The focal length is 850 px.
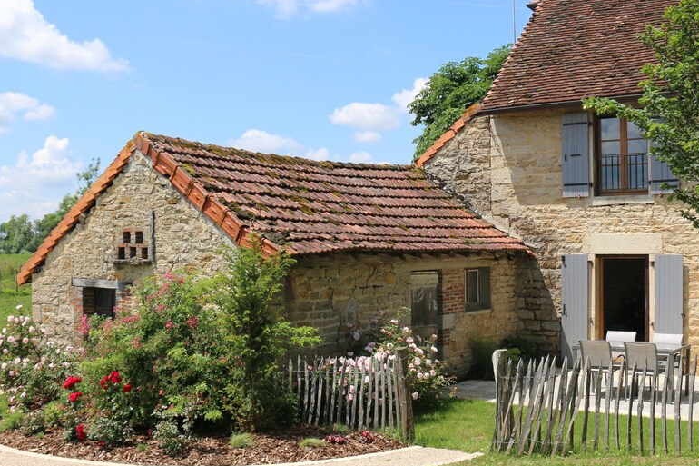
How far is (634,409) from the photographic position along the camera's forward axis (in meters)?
11.7

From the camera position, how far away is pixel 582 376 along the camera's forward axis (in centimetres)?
1313

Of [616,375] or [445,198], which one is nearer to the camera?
[616,375]

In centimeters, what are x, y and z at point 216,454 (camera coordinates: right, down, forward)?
(-152, 254, 962)

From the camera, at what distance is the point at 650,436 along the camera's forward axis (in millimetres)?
8658

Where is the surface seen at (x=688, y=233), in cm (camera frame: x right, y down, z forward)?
(584, 0, 1444)

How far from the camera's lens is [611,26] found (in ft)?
53.7

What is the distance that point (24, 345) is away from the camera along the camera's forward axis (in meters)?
12.9

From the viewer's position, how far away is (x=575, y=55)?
1612 cm

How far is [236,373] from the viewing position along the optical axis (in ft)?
33.4

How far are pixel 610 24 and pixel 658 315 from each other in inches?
228

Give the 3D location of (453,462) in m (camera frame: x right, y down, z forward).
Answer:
(1.11, 2.45, 8.88)

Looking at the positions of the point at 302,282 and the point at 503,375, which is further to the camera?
the point at 302,282

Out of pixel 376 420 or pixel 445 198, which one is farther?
pixel 445 198

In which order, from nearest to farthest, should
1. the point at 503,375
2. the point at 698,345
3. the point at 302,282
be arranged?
the point at 503,375
the point at 302,282
the point at 698,345

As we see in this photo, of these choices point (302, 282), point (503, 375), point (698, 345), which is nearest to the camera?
point (503, 375)

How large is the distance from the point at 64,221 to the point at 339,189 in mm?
4619

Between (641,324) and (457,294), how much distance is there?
20.6 feet

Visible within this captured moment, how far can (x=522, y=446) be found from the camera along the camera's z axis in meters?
8.95

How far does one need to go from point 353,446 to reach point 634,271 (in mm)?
12007

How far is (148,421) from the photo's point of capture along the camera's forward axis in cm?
1068

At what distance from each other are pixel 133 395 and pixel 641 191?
942 cm

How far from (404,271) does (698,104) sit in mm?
5618
